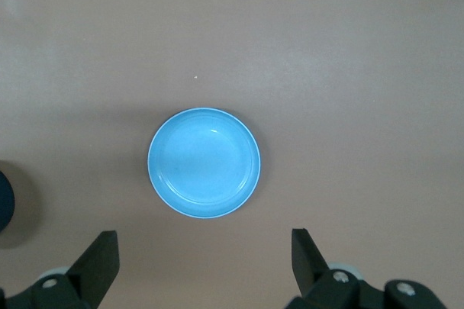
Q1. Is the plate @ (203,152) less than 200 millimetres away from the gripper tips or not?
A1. no

